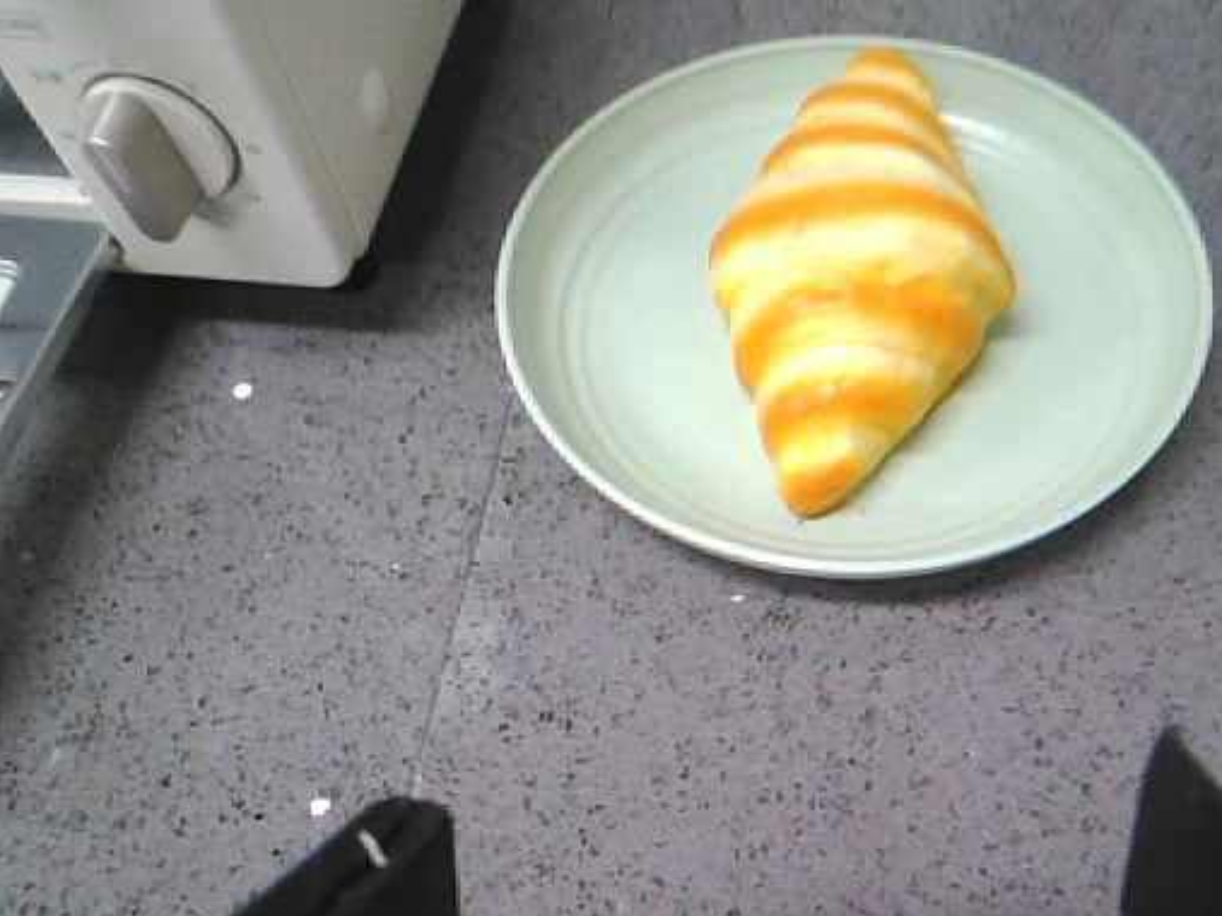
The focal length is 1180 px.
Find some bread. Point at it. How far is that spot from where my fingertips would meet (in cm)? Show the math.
Where the fingertips would meet: at (791, 876), depth ≈ 11.7 cm
Bread: at (859, 263), depth ≈ 30.5 cm
Ahead = object depth - fingertip depth = 30.5 - 11.7 = 18.8 cm
Right of the fingertips ≈ 2.2 cm
Down from the fingertips ≈ -10.6 cm
Straight-line distance = √(ahead² + right² + down²) = √(18.8² + 2.2² + (-10.6)²) = 21.7 cm
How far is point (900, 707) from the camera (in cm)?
29.5
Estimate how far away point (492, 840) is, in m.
0.281
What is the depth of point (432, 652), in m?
0.306
